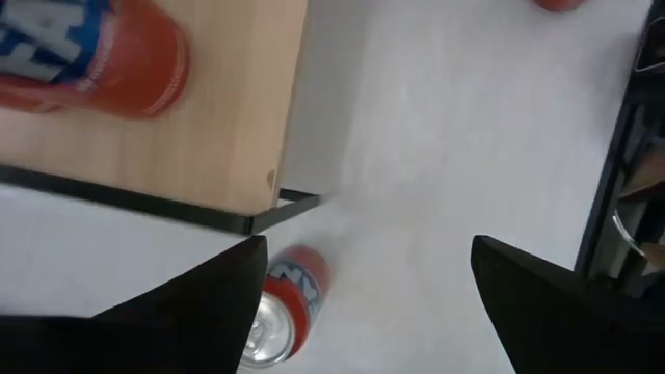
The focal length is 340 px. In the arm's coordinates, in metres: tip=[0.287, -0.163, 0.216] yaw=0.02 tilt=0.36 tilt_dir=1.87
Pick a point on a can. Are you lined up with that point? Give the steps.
Can: pixel (96, 52)
Where the gripper would land: (370, 208)
Error right in the picture ≈ -0.115 m
Error up in the picture ≈ 0.078 m
Picture right, in the arm's axes = (cos(yaw), sin(yaw)) = (cos(0.02), sin(0.02)) = (1.000, 0.020)
Picture up, in the arm's axes = (-sin(yaw), cos(yaw)) = (-0.020, 1.000)
Move = error right × picture right + error up × picture up = -0.115 × (1.000, 0.020) + 0.078 × (-0.020, 1.000) = (-0.117, 0.076) m
New position = tip + move = (0.287, -0.163) + (-0.117, 0.076) = (0.170, -0.087) m
Length of the move = √((-0.117)² + 0.076²) = 0.140 m
Lined up (within 0.02 m)? 0.140 ≥ 0.02, so no
